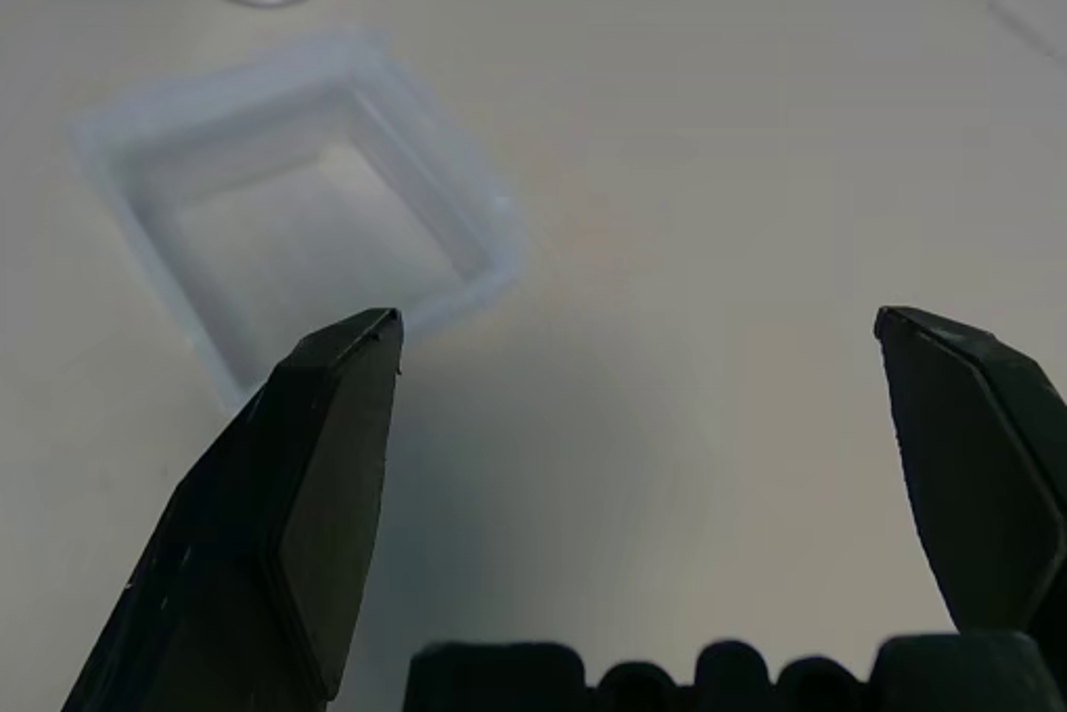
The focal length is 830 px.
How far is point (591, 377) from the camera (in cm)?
27.3
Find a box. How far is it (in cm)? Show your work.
Position in the image: (304, 208)
Endpoints: (145, 264), (469, 140)
Span in the image = √((469 − 145)² + (264 − 140)²) = 347 px
Physical span ≈ 12.2 cm
Distance = focal length × physical span / span in the image = 830 × 12.2 / 347 = 29.2 cm
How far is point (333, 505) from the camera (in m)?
0.093
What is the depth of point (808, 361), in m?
0.292
